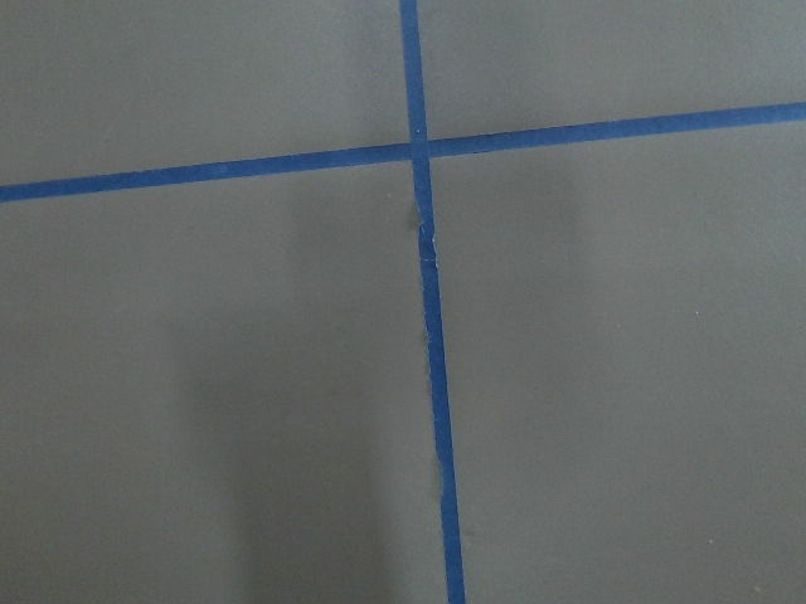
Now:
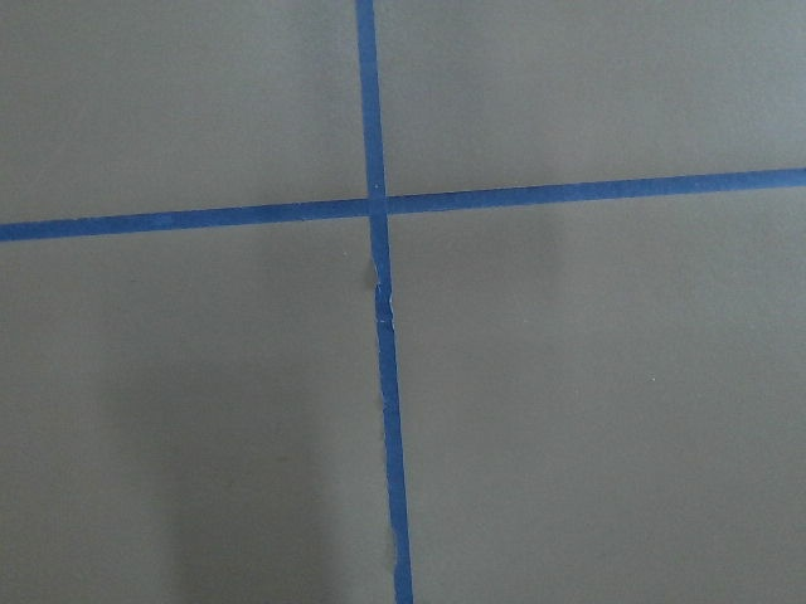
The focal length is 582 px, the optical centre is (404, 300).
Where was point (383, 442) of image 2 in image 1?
[429, 376]
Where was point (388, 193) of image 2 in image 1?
[430, 137]
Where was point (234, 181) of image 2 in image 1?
[285, 131]
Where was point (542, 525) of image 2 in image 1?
[586, 457]
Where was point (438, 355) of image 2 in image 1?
[481, 292]
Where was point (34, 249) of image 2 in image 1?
[104, 200]
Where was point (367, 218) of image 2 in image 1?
[409, 161]
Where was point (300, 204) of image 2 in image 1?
[346, 150]
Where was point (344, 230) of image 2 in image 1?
[388, 174]
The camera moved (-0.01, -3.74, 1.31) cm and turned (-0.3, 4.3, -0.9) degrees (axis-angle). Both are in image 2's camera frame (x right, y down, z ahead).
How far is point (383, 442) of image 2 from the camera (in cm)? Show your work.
In image 1: (429, 376)
Lens distortion: small
Corrected for the turn = (429, 376) rotated by (0.3, -4.3, 0.9) degrees = (384, 373)
Shift in y = 373 - 442 = -69 px
Pixels from centre = 373 - 300 = 73 px
Depth = (focal length · move down - pixels from centre · move ahead) / shift = (582 · (-3.74) - 73 · 1.31) / (-69) = (-2176.68 - 95.63) / (-69) = -2272.31 / (-69) = 32.9 cm
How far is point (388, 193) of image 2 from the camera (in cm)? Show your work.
In image 1: (430, 137)
Lens distortion: small
Corrected for the turn = (430, 137) rotated by (0.3, -4.3, 0.9) degrees = (389, 134)
Shift in y = 134 - 193 = -59 px
Pixels from centre = 134 - 300 = -166 px
Depth = (focal length · move down - pixels from centre · move ahead) / shift = (582 · (-3.74) - (-166) · 1.31) / (-59) = (-2176.68 - (-217.46)) / (-59) = -1959.22 / (-59) = 33.2 cm
